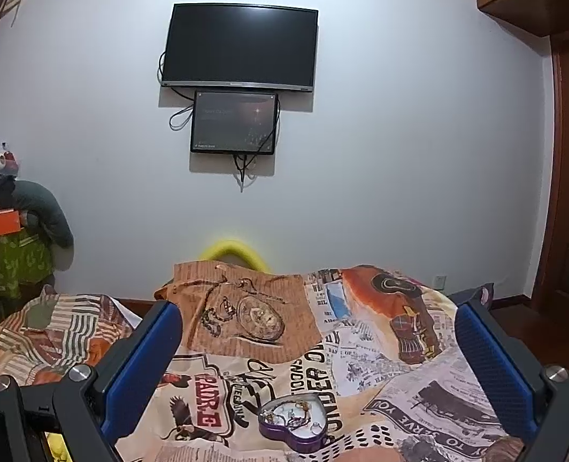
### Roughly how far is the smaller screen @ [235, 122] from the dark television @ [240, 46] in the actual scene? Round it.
I'd say 0.4 meters.

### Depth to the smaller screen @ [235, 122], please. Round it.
About 1.4 meters from the camera.

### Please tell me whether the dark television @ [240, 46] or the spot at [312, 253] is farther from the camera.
The spot at [312, 253] is further.

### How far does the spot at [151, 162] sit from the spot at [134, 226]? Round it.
They're about 0.3 meters apart.

